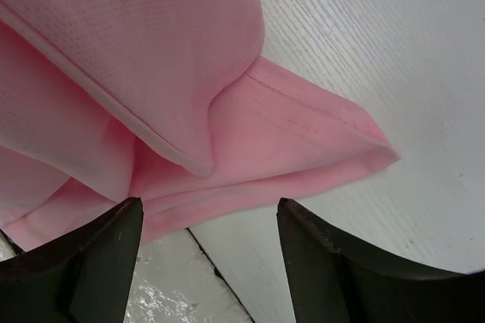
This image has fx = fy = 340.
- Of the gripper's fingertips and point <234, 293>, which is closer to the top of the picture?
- The gripper's fingertips
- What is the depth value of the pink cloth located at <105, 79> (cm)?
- 9.9 centimeters
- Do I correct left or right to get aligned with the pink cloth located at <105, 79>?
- Left
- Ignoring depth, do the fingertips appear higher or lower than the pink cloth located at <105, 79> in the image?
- Lower
